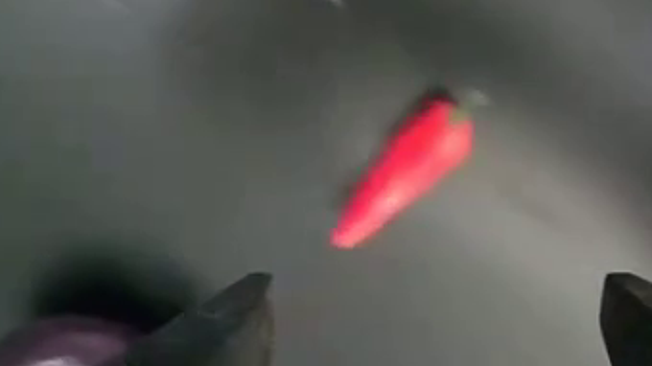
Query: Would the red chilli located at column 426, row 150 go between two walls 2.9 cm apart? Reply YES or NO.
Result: YES
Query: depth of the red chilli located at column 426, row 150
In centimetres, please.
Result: about 18.0 cm
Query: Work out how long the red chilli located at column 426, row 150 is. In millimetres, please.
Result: about 55 mm
